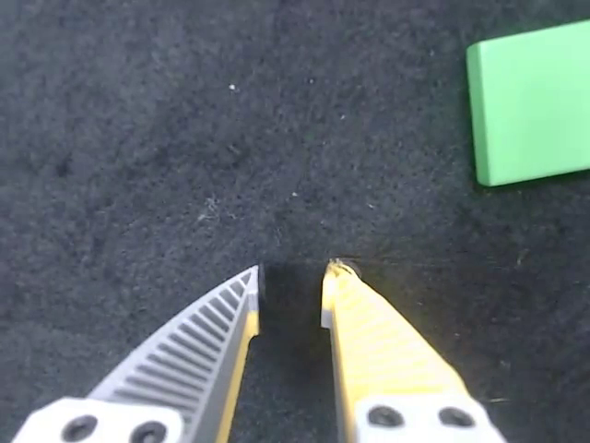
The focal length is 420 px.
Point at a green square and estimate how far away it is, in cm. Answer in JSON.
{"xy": [529, 78], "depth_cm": 9.9}
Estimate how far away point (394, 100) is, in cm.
11.1
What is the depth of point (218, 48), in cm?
10.8
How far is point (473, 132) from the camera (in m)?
0.11
